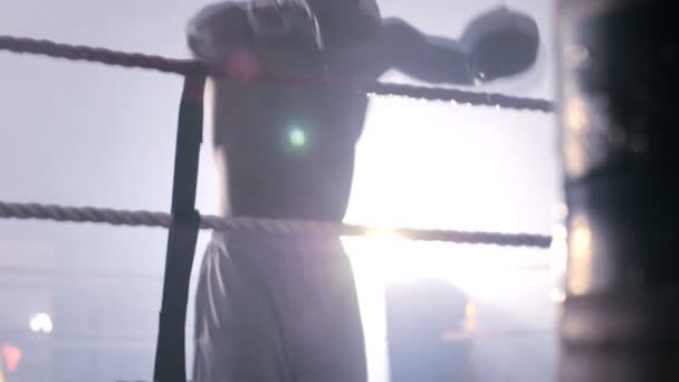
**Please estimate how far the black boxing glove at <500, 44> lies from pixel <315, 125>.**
46 cm.

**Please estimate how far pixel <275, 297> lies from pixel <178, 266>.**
44 cm.

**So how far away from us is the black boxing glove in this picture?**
228 cm.

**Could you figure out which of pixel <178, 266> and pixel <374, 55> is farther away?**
Pixel <374, 55>.

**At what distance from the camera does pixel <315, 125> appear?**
219 cm.

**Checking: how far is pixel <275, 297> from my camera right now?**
202 cm.

